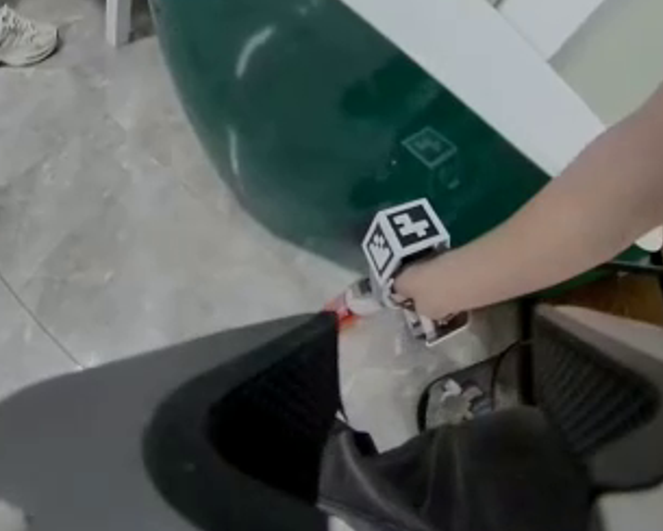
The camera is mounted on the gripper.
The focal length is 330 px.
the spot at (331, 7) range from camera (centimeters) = 24.0
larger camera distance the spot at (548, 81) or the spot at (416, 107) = spot at (548, 81)
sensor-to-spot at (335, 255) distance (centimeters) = 75.4
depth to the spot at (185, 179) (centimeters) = 73.3
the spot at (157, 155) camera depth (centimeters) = 72.1
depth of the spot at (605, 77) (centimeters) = 67.5
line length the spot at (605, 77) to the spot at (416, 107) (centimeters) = 94.0
